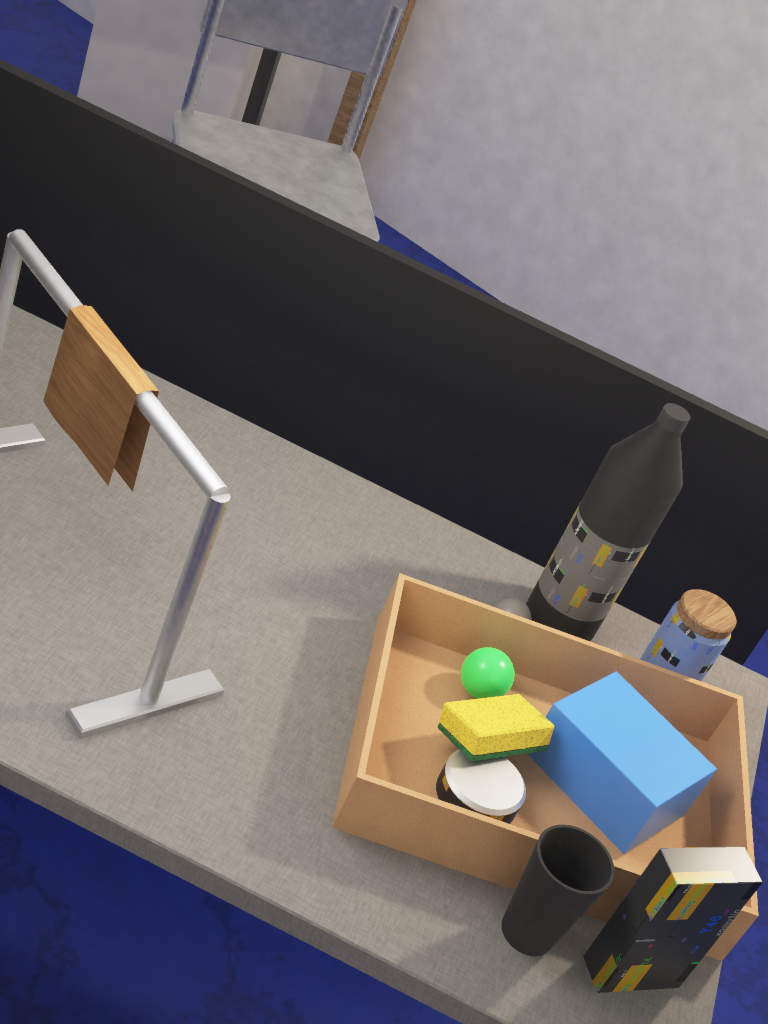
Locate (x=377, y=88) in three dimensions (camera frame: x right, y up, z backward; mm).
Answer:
(-17, 1129, -4095)

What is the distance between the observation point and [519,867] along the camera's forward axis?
4.725 ft

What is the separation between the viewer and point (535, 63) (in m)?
3.927

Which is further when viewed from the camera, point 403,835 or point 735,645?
point 735,645

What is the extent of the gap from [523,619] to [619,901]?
1.081ft

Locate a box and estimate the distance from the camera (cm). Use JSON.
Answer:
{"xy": [671, 918], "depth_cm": 133.8}

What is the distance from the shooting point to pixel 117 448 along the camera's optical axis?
1409 mm

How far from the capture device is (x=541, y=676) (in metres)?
1.687

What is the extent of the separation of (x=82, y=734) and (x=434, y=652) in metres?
0.421

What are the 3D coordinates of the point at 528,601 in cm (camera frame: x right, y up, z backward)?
(16.8, -10.4, -178.4)

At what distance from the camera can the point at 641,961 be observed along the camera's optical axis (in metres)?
1.379

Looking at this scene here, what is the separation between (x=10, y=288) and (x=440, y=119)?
2788mm

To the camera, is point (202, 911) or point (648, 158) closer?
point (202, 911)

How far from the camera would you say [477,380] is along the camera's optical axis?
199.9cm

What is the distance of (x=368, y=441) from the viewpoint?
2102mm

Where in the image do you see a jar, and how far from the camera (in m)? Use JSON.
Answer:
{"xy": [692, 634], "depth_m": 1.639}

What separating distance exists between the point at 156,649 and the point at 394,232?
3.070 m

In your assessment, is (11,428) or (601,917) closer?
(601,917)

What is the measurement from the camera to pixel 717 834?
5.200 ft
